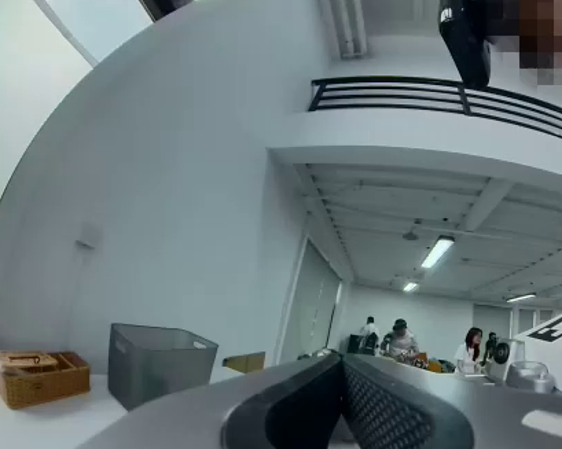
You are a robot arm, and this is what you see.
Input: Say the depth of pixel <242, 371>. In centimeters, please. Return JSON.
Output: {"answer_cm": 151.9}
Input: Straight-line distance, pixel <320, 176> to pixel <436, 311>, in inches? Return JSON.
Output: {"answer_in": 191.6}
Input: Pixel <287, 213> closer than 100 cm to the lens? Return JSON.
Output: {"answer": false}
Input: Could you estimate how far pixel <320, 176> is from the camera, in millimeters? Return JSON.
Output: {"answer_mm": 2261}
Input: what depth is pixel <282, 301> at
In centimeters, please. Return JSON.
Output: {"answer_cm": 217.4}
